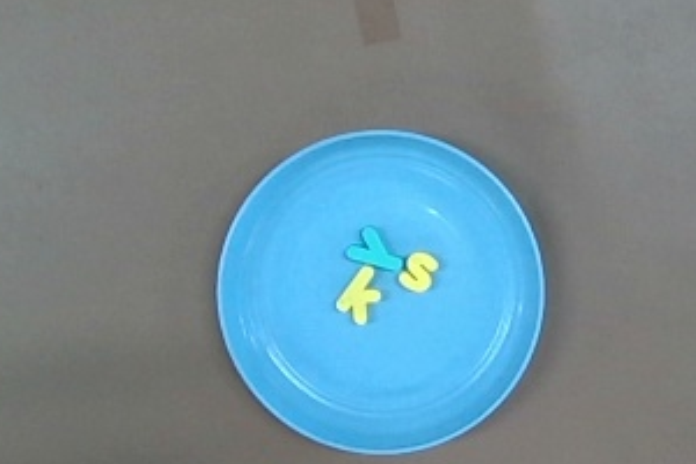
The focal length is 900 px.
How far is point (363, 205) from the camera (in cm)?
55.6
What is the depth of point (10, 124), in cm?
56.0
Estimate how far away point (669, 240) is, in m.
0.56
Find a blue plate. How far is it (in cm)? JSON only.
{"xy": [402, 370], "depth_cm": 56.6}
